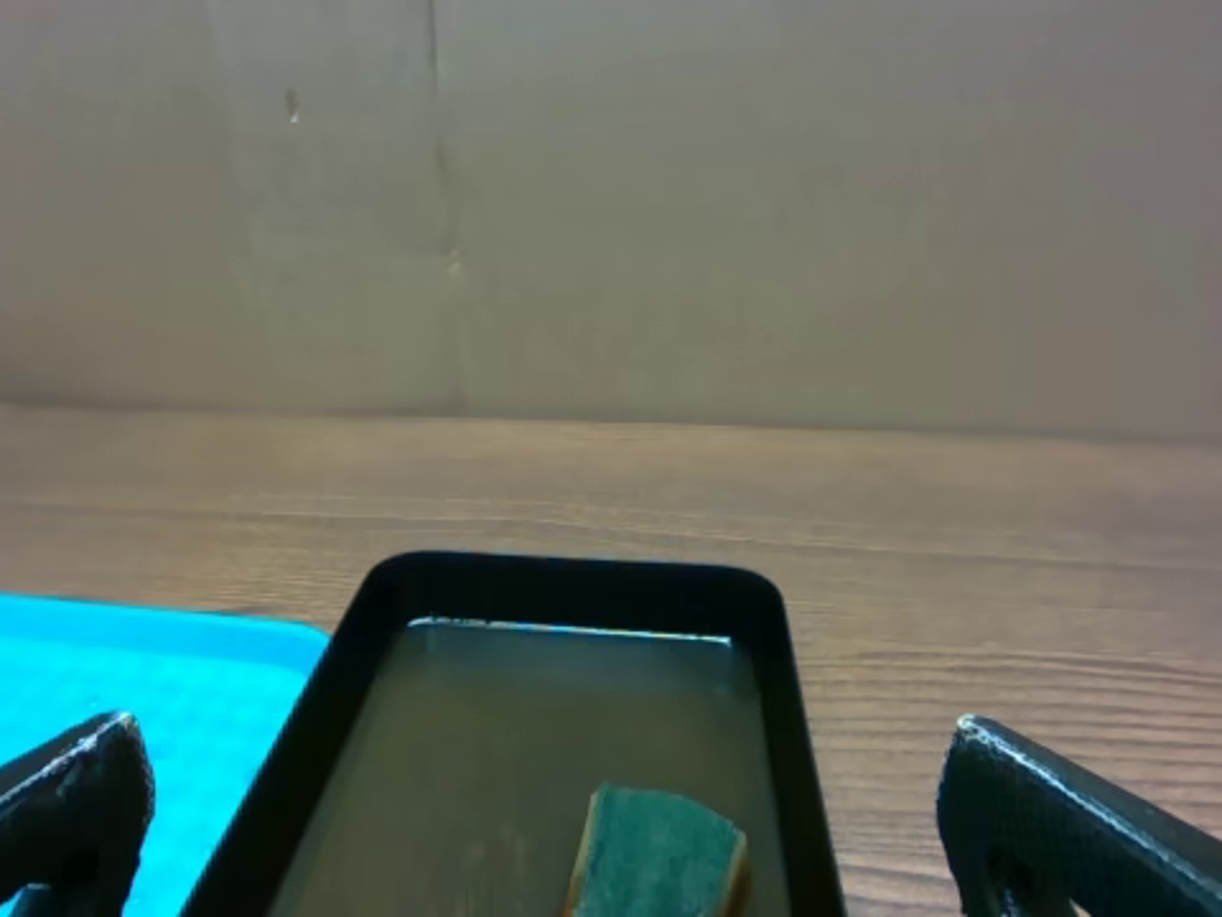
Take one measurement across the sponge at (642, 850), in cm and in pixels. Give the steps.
Real size ≈ 5.2 cm
Edges: (579, 850), (744, 850)
Apparent size = 744 - 579 = 165 px
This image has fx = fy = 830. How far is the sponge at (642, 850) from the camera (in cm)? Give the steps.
Distance = focal length × real size / apparent size = 830 × 5.2 / 165 = 26.2 cm
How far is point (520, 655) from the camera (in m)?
0.382
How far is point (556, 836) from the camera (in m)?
0.295
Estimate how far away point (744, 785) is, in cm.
31.3
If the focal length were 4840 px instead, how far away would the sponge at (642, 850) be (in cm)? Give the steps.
Distance = focal length × real size / apparent size = 4840 × 5.2 / 165 = 152.5 cm
